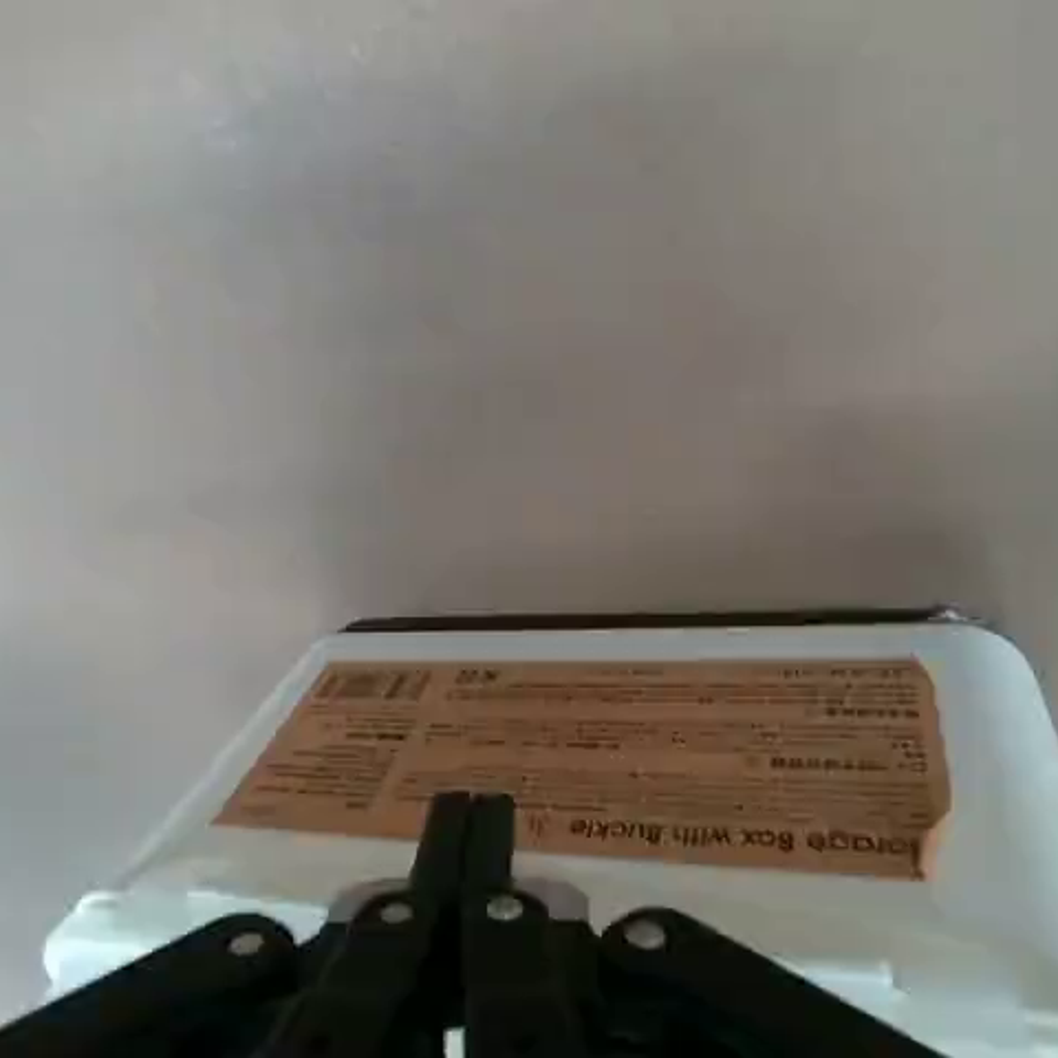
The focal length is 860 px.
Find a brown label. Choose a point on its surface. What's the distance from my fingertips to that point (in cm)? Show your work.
Where the fingertips would meet: at (478, 831), depth ≈ 15.6 cm
Brown label: at (803, 765), depth ≈ 16.9 cm
Ahead = object depth - fingertip depth = 16.9 - 15.6 = 1.3 cm
Right of the fingertips ≈ 6.4 cm
Down from the fingertips ≈ -0.8 cm
Distance = sqrt(ahead^2 + right^2 + down^2) = sqrt(1.3^2 + 6.4^2 + (-0.8)^2) = 6.6 cm
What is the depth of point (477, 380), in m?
0.21
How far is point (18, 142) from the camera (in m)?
0.21
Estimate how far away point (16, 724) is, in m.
0.35
